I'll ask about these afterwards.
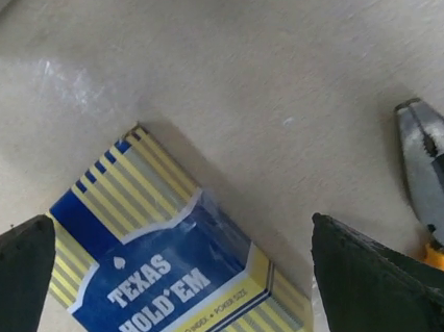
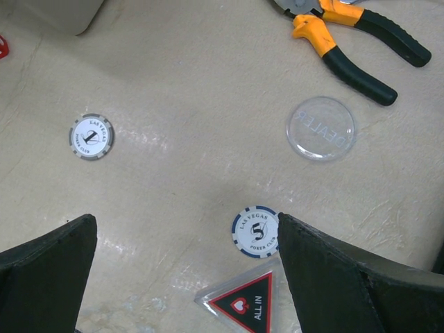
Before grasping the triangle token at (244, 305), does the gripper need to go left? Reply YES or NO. NO.
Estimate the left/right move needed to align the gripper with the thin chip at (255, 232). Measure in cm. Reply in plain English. I'd say 5.2cm right.
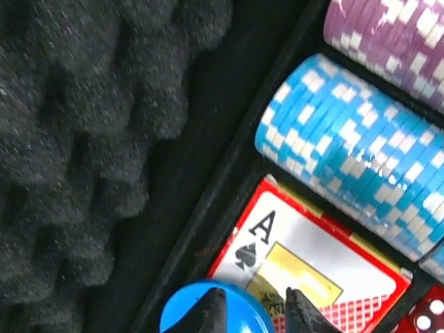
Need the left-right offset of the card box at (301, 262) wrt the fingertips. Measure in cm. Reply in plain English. 1.7cm right, more or less.
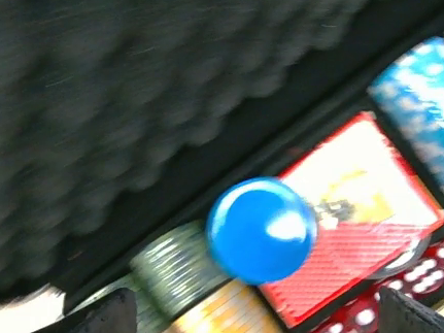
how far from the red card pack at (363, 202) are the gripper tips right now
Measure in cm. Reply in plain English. 9.2cm away.
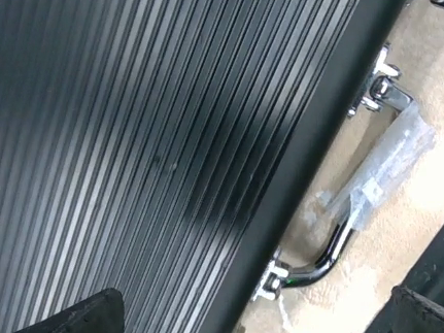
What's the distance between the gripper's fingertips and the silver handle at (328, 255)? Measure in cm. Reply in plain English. About 10.2cm.
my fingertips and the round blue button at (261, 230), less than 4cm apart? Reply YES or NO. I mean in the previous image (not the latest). NO.
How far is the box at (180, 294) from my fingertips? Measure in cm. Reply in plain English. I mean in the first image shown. Looks like 2.4cm.
